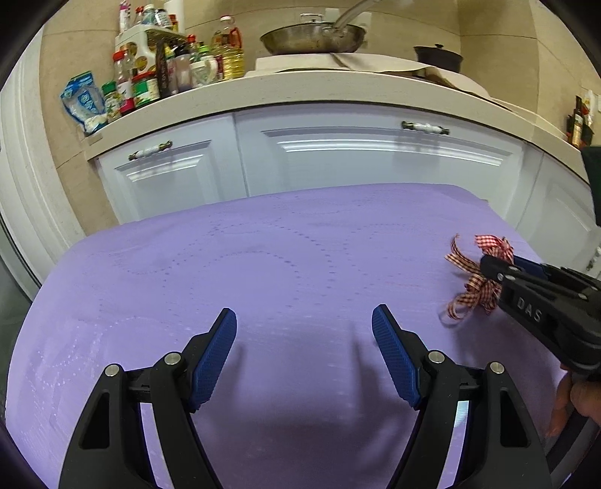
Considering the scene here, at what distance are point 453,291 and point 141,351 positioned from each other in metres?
0.27

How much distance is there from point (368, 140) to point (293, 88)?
18.8 cm

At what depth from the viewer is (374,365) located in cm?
13.6

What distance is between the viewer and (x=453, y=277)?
184 millimetres

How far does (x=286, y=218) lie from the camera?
267mm

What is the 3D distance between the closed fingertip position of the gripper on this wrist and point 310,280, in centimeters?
6.7

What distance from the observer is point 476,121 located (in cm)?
35.9

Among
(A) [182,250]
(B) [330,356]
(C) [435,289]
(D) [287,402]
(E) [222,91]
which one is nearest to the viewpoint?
(D) [287,402]

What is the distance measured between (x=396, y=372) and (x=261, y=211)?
24.3 centimetres

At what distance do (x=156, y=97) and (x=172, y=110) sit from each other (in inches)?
4.99

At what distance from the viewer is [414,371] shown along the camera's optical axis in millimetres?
68

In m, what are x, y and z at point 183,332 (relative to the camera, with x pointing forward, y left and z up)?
(0.159, 0.096, -0.063)

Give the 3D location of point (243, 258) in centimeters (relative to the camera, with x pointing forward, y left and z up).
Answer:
(22.0, 5.9, -0.5)

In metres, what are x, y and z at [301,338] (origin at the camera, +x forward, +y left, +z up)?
(0.156, 0.002, -0.060)

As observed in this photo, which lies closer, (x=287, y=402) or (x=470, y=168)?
(x=287, y=402)

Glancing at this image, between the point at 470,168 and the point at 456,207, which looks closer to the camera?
the point at 456,207

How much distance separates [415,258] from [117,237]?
15.54 inches

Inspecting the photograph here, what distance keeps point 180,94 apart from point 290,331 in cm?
45.4

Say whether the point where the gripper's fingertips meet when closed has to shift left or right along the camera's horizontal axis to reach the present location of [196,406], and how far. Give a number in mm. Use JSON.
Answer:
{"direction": "left", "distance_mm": 37}

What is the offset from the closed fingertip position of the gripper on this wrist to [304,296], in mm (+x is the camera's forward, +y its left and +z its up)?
(53, -1, 0)

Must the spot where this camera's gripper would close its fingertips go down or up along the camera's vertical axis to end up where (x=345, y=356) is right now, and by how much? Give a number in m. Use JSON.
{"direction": "down", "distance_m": 0.035}

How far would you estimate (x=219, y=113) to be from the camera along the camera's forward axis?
36.5 centimetres

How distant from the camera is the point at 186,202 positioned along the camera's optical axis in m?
0.48

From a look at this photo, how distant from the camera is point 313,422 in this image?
0.11m

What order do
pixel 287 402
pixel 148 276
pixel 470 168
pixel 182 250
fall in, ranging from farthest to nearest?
pixel 470 168 → pixel 182 250 → pixel 148 276 → pixel 287 402

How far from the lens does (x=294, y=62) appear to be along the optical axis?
416 mm

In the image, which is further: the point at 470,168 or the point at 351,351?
the point at 470,168
